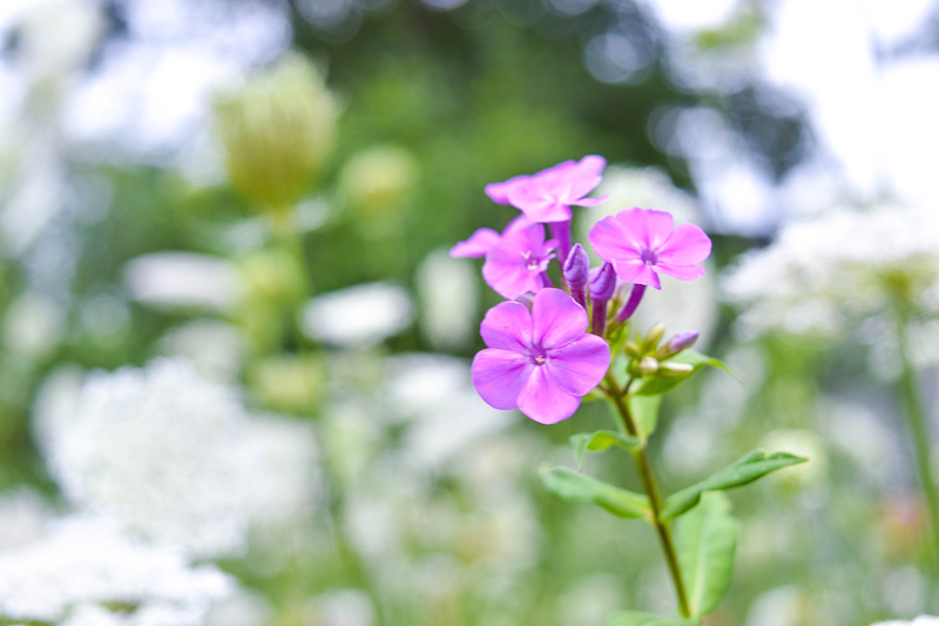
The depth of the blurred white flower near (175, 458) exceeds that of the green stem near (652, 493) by 9.8 centimetres.
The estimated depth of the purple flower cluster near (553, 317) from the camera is 14.4 centimetres.
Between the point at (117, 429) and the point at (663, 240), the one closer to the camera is the point at (663, 240).
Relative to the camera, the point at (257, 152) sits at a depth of 28.4 centimetres.
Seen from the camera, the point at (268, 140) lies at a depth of 28.2 centimetres.
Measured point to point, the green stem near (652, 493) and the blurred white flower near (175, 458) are 14.6 centimetres apart.
